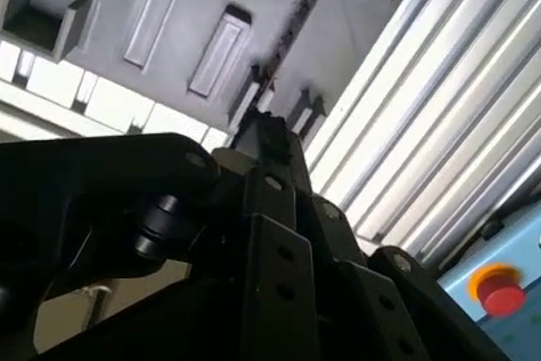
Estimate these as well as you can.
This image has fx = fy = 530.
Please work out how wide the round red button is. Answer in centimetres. The physical width of the round red button comes out to 2.7 centimeters.
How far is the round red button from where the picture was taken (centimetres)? From the viewpoint of this photo, the round red button is 35.5 centimeters away.
